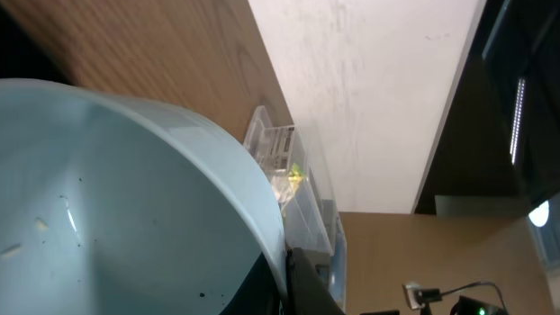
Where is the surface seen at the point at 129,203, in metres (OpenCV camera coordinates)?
(-0.070, 0.022, 0.135)

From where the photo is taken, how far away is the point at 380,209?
1.204 meters

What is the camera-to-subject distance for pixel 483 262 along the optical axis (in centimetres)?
103.6

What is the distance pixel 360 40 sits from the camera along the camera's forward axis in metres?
0.528

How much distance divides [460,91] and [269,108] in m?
0.404

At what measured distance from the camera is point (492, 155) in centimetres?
79.6

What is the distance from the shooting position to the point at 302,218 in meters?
0.550

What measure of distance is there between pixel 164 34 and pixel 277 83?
1.222 feet

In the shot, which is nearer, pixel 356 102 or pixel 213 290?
pixel 213 290

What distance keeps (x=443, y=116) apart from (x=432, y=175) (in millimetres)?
295

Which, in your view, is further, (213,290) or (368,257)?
(368,257)

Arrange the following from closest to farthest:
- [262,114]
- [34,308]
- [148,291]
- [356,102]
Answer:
[34,308]
[148,291]
[262,114]
[356,102]

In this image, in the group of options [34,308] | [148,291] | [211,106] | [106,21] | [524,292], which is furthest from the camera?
[524,292]

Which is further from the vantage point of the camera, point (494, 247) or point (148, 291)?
point (494, 247)

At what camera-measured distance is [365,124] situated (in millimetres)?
735

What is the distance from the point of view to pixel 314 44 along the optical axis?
1.796 feet

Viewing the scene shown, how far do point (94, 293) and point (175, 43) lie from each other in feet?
0.819

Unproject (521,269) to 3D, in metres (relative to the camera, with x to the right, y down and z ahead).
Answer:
(0.834, 0.387, 0.991)

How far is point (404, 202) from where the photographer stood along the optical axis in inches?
43.91

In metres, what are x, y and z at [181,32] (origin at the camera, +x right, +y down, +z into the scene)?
(-0.106, -0.134, 0.315)

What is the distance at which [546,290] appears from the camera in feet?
3.097

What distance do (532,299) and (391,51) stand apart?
995 millimetres

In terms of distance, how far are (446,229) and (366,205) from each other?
314 millimetres
